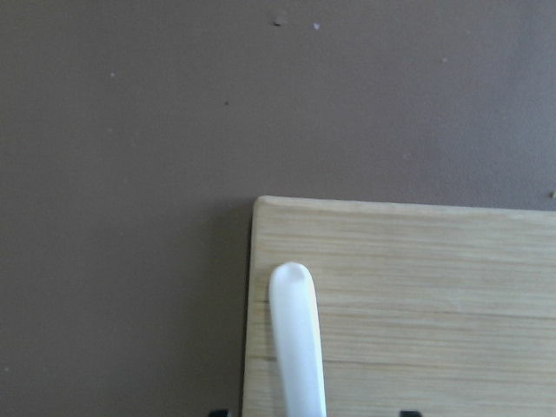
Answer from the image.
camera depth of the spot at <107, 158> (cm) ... 17
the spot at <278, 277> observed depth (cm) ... 15
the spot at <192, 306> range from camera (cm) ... 18
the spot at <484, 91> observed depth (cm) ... 17
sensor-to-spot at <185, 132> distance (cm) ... 17
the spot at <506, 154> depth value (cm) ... 17
